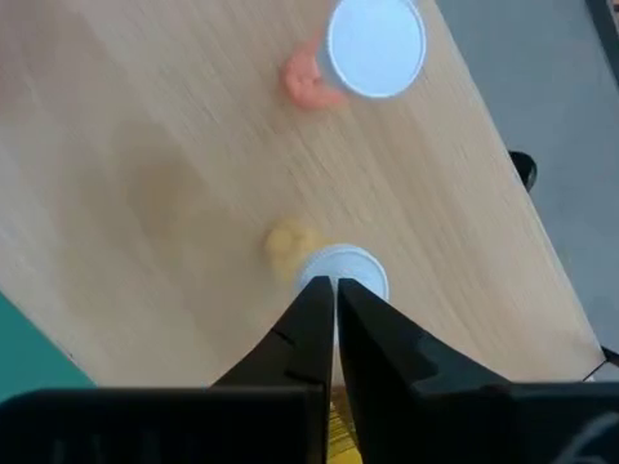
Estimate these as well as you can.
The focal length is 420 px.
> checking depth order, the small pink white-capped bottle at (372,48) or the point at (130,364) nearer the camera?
the small pink white-capped bottle at (372,48)
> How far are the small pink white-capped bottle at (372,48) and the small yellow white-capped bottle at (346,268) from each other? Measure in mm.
54 mm
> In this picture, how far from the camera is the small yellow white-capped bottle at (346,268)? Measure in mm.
109 mm
